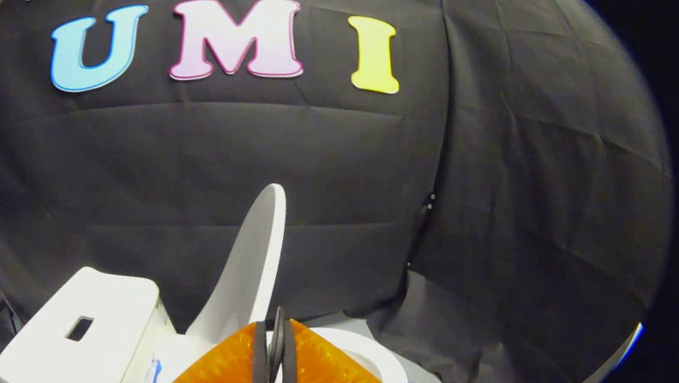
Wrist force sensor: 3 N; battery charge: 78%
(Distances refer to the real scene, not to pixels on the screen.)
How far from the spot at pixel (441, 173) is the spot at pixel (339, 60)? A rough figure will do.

556 mm

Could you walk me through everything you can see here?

A white toilet with its lid raised stands in front of a black fabric backdrop, with a white boxy part at the left. Blue, pink and yellow letters spelling UMI are fixed to the fabric along the top. Orange gripper fingers reach in from the bottom edge.

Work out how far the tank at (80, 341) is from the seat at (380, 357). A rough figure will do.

522 mm

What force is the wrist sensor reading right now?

The wrist force sensor reads 3 N.

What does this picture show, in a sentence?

It shows orange gripper fingers in front of a white toilet with its lid up, set against black fabric with the letters UMI on it.

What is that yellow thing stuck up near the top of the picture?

It is a cut-out of the letter I.

